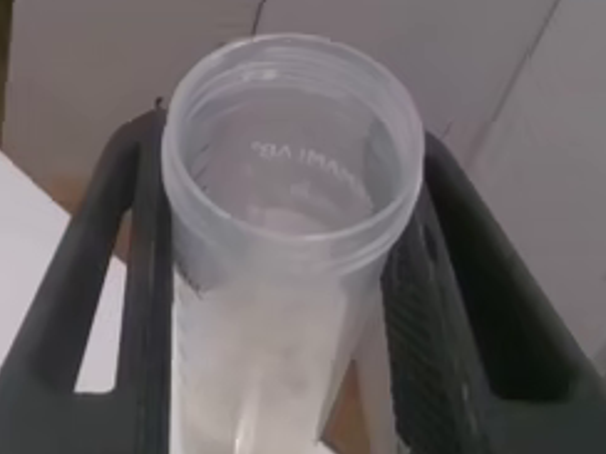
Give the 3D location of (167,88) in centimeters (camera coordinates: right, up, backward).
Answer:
(-23.4, 23.9, -135.8)

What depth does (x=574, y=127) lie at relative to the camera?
0.93 m

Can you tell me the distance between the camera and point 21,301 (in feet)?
1.44

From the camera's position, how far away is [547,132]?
97.4cm

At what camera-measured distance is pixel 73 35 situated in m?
1.31

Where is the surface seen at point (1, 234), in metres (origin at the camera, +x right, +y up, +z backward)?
(-0.182, -0.005, -0.470)

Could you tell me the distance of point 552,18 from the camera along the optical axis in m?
1.01

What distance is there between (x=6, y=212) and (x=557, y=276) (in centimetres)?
63.1

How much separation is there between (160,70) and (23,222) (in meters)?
0.90

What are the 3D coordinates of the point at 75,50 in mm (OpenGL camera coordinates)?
(-389, 301, -1328)

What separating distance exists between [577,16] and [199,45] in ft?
1.96

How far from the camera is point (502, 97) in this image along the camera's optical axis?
3.592 feet

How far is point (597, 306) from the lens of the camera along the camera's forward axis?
2.772 feet

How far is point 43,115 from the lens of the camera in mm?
1426

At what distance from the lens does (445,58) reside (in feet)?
3.66
